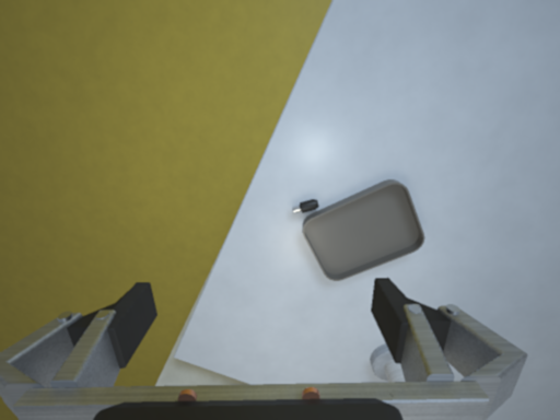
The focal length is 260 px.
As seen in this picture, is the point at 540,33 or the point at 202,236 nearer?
the point at 540,33

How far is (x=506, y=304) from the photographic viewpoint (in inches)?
18.96

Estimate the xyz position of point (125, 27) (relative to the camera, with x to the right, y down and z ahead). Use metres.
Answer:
(-0.637, -0.750, 1.067)

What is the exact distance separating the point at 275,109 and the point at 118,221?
1.015 m

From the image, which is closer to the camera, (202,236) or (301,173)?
(301,173)

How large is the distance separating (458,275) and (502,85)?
1.001 feet

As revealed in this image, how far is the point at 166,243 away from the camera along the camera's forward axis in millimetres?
1436

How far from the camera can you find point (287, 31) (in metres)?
1.054

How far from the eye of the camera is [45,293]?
159.3cm

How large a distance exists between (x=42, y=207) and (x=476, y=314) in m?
1.875

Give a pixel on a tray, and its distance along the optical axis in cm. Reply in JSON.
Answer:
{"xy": [364, 230], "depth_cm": 43.2}

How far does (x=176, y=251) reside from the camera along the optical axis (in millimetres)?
1452

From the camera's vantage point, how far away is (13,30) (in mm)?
1083

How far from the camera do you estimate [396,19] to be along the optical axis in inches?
12.86

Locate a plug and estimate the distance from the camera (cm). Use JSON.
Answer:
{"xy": [306, 206], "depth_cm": 40.4}

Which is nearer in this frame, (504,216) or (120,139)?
(504,216)

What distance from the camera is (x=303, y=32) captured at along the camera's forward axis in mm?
1053

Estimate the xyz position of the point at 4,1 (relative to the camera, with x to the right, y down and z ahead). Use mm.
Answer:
(-1111, -842, 1047)

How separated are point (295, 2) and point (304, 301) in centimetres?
111.9
